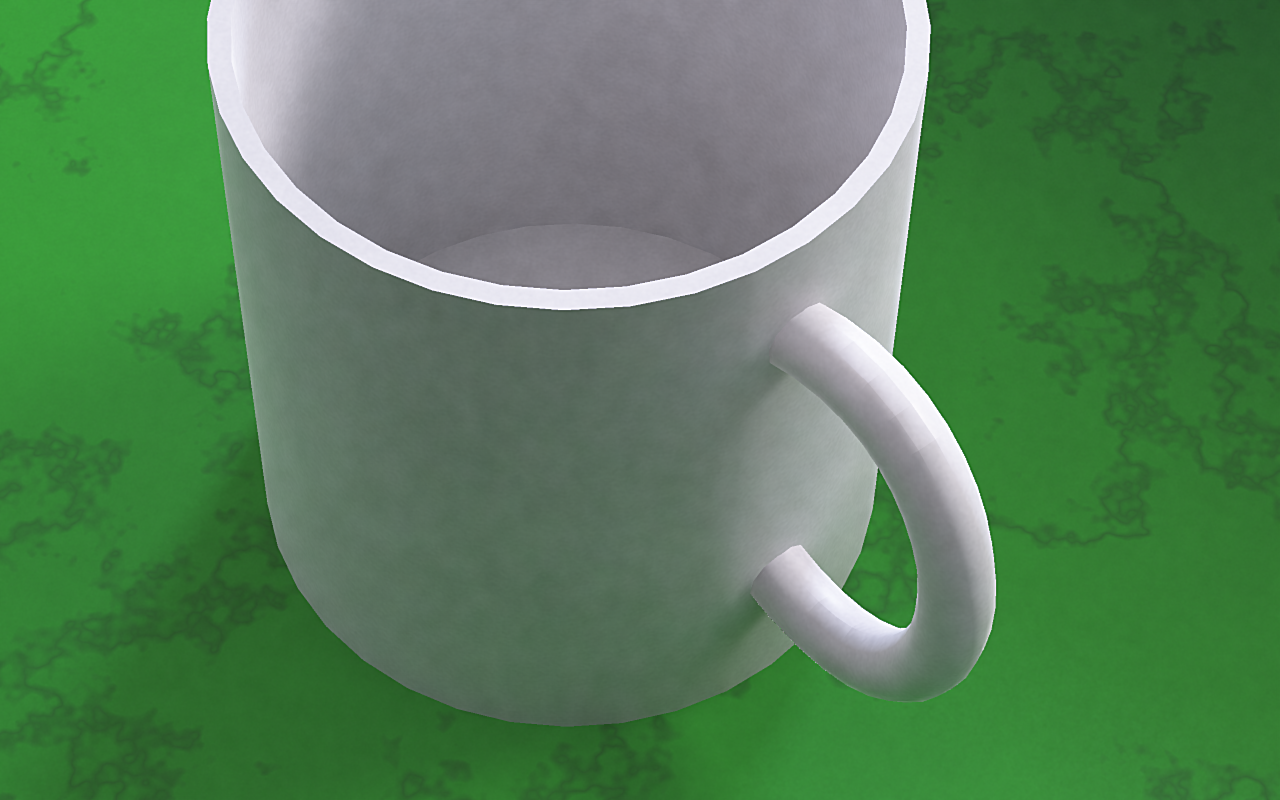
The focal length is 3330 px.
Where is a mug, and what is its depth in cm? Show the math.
Position in the image: (594, 419)
Edges: (250, 373), (895, 327)
Size in the image = sqrt((895 - 250)^2 + (373 - 327)^2) = 647 px
Real size: about 8.8 cm
Distance = focal length * real size / size in the image = 3330 * 8.8 / 647 = 45.3 cm
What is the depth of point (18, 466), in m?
0.500
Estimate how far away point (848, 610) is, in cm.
45.4
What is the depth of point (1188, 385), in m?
0.512
